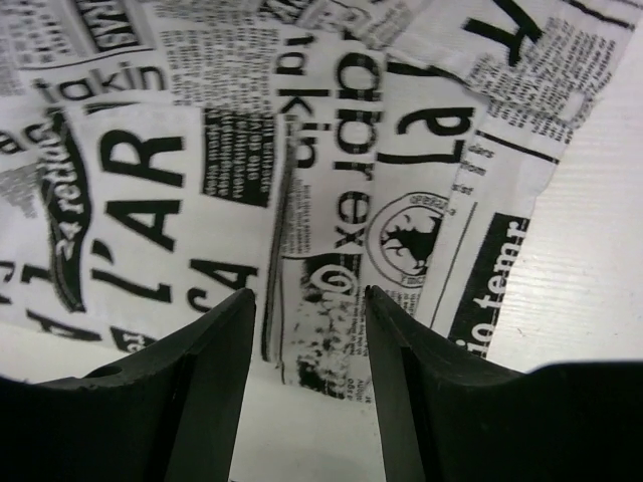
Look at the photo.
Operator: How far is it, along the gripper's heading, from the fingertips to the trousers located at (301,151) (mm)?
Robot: Around 66 mm forward.
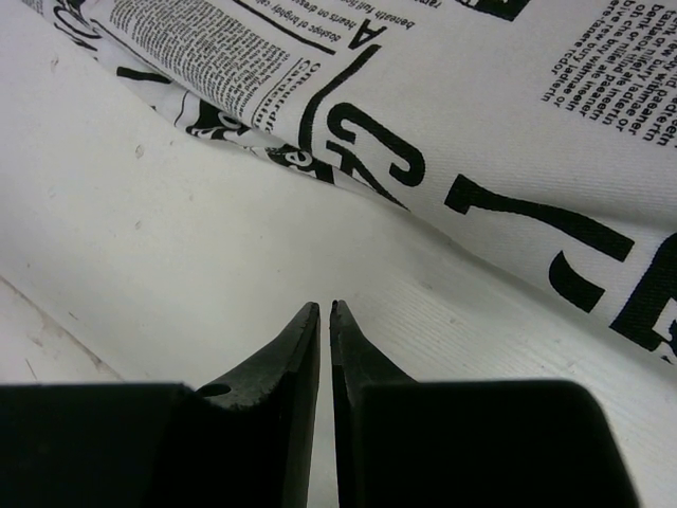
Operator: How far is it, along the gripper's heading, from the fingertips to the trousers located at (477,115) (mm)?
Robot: Around 32 mm forward.
